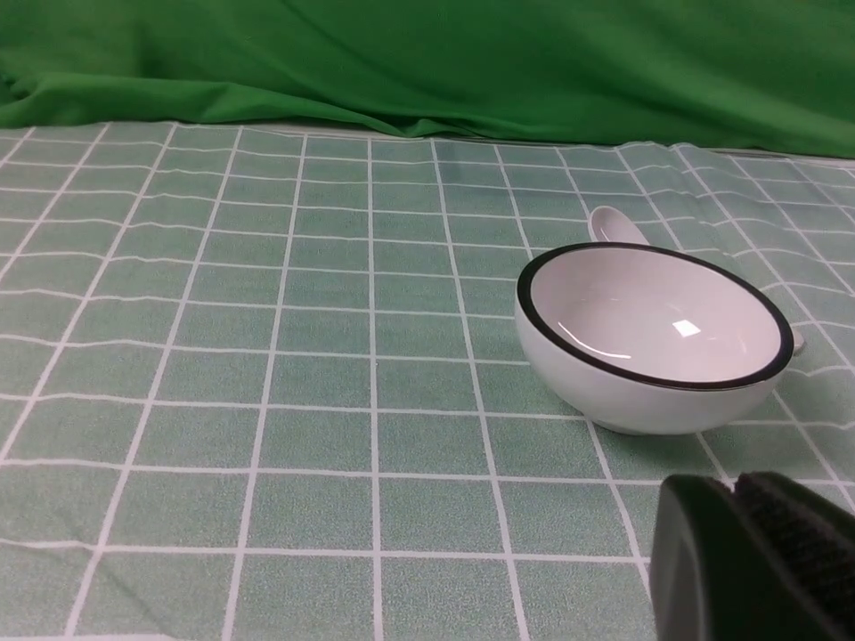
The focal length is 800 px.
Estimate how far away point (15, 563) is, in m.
0.269
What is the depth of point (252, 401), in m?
0.347
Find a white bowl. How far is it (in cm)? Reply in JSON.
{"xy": [655, 341], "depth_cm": 36.7}
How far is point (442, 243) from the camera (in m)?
0.480
